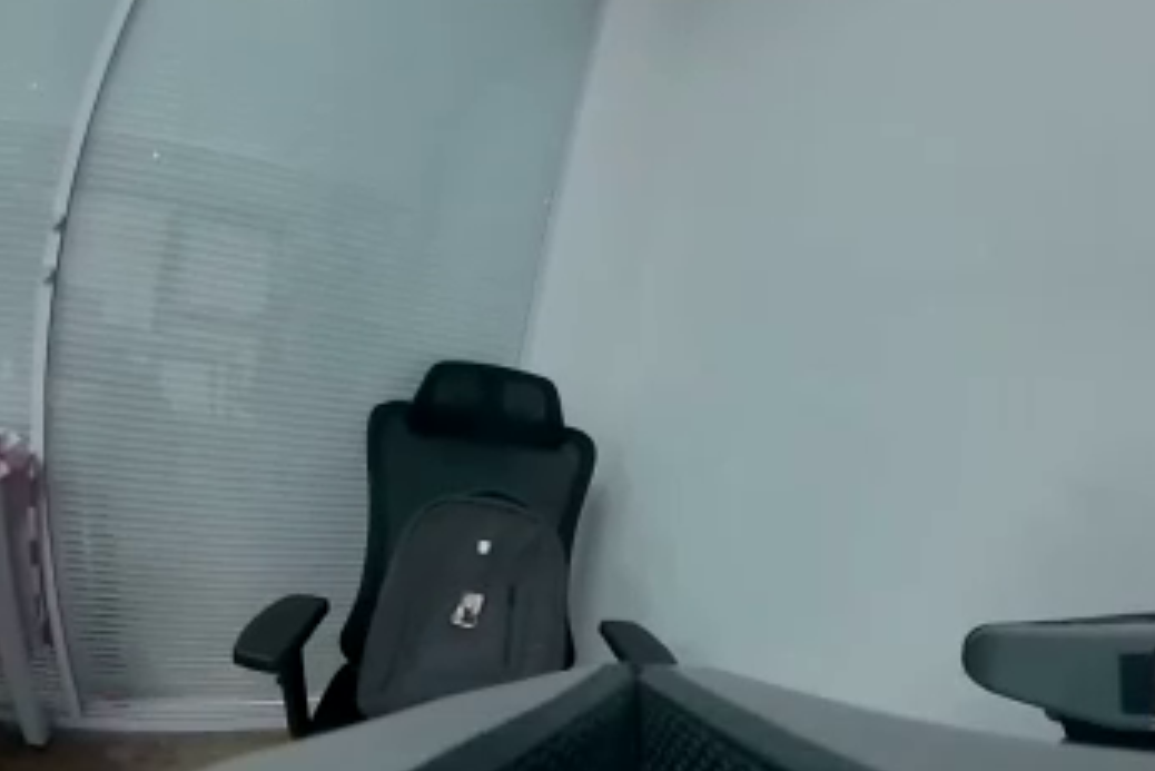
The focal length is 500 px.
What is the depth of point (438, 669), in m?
0.775
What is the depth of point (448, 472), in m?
1.113
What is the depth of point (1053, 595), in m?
0.576
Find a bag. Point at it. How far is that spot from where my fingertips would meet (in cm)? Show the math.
Where the fingertips would meet: pixel (669, 658), depth ≈ 11.0 cm
Bag: pixel (475, 589), depth ≈ 89.1 cm
Ahead = object depth - fingertip depth = 89.1 - 11.0 = 78.1 cm
Right of the fingertips ≈ -30.5 cm
Down from the fingertips ≈ 25.0 cm
Total distance = √(ahead² + right² + down²) = √(78.1² + (-30.5)² + 25.0²) = 87.5 cm
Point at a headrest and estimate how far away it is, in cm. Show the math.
Location: (489, 405)
Edge pixels: (416, 395), (559, 409)
Size in pixels = √((559 - 416)² + (409 - 395)²) = 144 px
Physical size ≈ 32.9 cm
Depth = focal length · physical size / size in pixels = 500 · 32.9 / 144 = 114.2 cm
